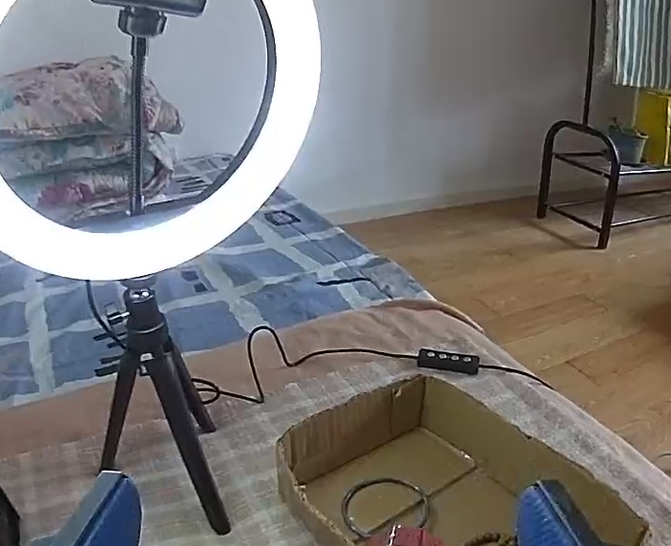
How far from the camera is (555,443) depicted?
0.52m

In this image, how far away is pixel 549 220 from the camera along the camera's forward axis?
2075mm

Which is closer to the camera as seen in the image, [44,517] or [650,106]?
[44,517]

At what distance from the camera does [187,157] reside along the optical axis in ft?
5.55

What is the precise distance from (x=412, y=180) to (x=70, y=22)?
126.1 cm

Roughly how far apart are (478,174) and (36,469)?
1.98 metres

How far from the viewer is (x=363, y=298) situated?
2.743 ft

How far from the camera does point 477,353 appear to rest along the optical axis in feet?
2.20

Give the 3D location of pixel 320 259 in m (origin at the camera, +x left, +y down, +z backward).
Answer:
(0.025, -0.023, -0.978)

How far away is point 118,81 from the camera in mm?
1059

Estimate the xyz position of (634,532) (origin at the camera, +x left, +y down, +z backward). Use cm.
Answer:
(-21.8, 18.2, -35.5)

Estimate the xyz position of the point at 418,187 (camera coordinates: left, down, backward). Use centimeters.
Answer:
(-29.9, -31.1, -210.1)

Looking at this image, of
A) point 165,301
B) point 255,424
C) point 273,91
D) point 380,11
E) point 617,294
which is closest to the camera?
point 273,91

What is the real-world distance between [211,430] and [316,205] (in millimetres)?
1443

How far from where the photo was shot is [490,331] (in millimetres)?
1377

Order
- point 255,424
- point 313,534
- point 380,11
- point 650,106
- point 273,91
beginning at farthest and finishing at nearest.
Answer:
point 650,106 → point 380,11 → point 255,424 → point 313,534 → point 273,91

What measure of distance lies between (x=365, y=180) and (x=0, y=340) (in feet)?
4.75

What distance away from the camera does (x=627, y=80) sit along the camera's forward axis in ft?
5.91

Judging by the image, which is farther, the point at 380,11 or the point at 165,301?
the point at 380,11

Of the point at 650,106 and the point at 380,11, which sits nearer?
the point at 380,11

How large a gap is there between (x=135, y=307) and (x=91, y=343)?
1.243 ft

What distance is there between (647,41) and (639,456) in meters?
1.81

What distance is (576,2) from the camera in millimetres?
2078
